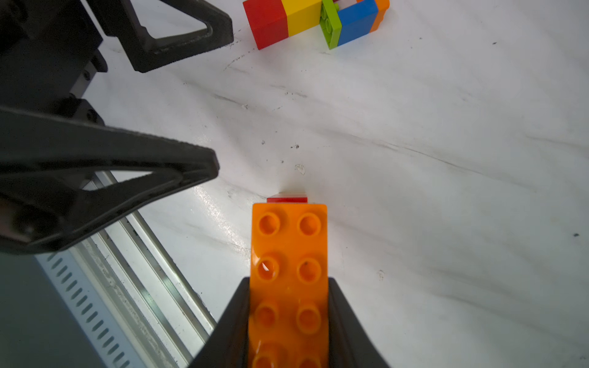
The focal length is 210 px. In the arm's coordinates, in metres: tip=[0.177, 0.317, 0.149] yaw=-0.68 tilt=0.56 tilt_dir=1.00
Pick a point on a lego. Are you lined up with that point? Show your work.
Lego: at (289, 318)
Where the gripper would land: (289, 293)
Gap right in the image ≈ 0.001 m
Gap up in the image ≈ 0.000 m
Image right, in the arm's axes = (cos(yaw), sin(yaw)) = (cos(-0.68), sin(-0.68)) = (0.778, -0.629)
Image up, in the arm's axes = (-sin(yaw), cos(yaw)) = (0.629, 0.778)
Move = gap right × image right + gap up × image up = 0.001 × (0.778, -0.629) + 0.000 × (0.629, 0.778) = (0.001, -0.001) m
Target = tip + move = (0.177, 0.317) + (0.001, -0.001) = (0.178, 0.316) m
Length of the move = √(0.001² + (-0.001)²) = 0.001 m
Lined up (within 0.02 m)? 0.001 < 0.02, so yes
